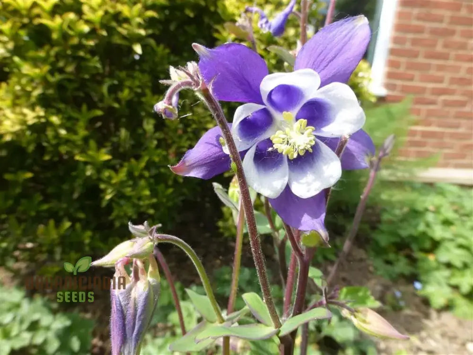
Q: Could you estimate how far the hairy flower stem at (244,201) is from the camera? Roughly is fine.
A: Looks like 17 centimetres.
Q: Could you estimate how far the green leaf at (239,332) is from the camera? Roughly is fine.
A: Looks like 18 centimetres.
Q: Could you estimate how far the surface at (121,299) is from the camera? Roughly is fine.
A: Looks like 18 centimetres.
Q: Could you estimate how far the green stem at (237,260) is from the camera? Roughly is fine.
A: Looks like 23 centimetres.
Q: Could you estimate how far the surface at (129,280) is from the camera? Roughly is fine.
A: Looks like 18 centimetres.
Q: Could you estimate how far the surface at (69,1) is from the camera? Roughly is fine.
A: Looks like 35 centimetres.
